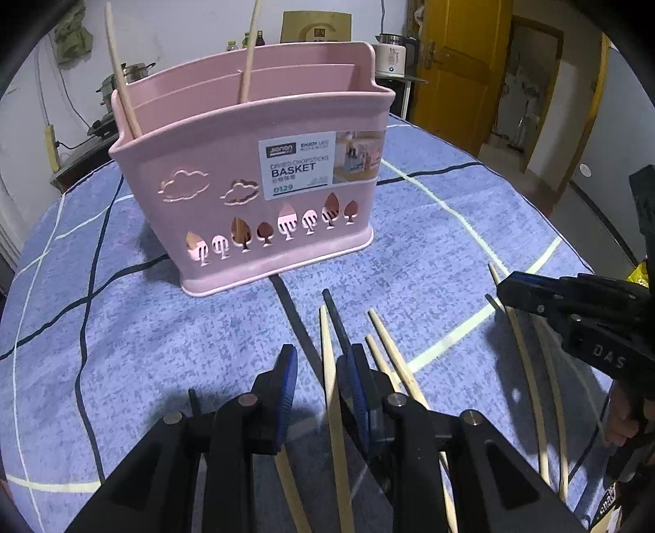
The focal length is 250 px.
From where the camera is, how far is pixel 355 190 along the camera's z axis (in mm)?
141

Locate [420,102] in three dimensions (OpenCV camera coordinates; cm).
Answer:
(52.9, -101.7, 104.1)

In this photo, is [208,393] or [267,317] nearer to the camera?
[208,393]

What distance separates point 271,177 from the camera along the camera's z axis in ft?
0.37

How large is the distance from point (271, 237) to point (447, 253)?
130 mm

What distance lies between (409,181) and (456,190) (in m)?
0.06

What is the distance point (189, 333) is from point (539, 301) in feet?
0.71

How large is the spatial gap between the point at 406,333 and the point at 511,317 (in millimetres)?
87

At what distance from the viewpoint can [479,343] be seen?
13.4cm

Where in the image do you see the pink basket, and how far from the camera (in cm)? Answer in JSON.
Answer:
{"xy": [262, 185], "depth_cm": 11.6}

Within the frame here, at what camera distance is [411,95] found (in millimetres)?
1005

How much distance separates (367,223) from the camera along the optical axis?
172mm

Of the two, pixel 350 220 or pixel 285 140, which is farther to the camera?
pixel 350 220

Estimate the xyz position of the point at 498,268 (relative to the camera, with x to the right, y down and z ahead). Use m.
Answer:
(0.142, -0.015, 0.170)

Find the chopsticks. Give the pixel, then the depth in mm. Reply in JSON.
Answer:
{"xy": [332, 394], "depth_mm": 119}

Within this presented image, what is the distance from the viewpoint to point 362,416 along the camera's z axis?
0.249 ft

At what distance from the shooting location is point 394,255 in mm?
173

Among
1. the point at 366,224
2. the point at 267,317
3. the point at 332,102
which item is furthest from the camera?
the point at 366,224

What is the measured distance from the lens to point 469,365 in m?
0.13
